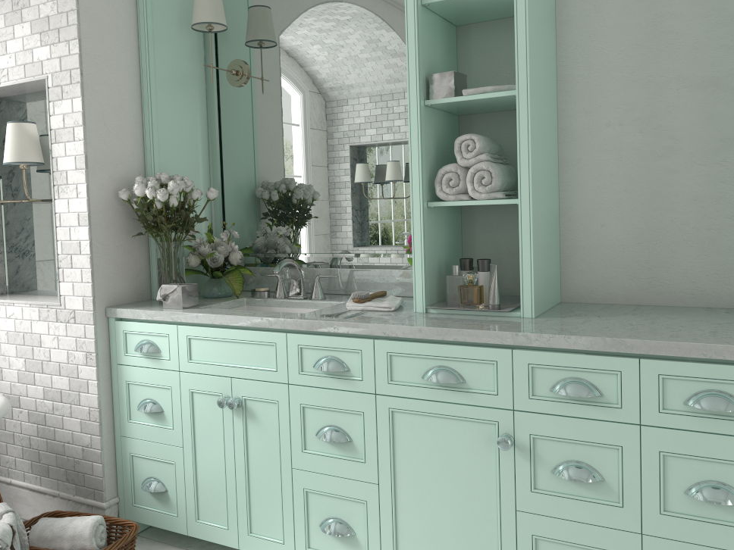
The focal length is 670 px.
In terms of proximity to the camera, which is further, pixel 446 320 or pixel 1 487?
pixel 1 487

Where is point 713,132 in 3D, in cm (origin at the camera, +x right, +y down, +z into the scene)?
(134, -55, 257)

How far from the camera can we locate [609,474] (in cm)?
220

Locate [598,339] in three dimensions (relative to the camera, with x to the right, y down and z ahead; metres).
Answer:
(0.74, 0.21, 2.15)

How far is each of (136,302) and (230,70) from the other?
134 centimetres

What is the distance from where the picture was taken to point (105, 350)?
10.7 ft

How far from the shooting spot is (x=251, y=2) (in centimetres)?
354

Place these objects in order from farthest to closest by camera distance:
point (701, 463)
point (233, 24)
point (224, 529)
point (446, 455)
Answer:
1. point (233, 24)
2. point (224, 529)
3. point (446, 455)
4. point (701, 463)

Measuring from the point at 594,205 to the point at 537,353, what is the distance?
2.86 ft

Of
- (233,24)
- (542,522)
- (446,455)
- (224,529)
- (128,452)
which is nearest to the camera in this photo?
(542,522)

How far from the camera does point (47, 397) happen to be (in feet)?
11.2

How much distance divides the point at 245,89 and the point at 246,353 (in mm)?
1543

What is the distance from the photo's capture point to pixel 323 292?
3.30m

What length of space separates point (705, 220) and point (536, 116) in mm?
787

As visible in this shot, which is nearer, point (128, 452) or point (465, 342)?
point (465, 342)

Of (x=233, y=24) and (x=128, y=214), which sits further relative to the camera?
(x=233, y=24)

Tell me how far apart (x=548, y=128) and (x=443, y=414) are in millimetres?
1222

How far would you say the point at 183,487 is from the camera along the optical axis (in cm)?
312

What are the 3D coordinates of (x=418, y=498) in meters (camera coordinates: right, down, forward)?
(0.19, 0.83, 2.54)

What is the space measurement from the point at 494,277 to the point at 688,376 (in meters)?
0.81

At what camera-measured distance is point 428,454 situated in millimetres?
2504

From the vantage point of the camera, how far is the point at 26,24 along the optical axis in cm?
323

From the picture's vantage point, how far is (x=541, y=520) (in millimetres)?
2317
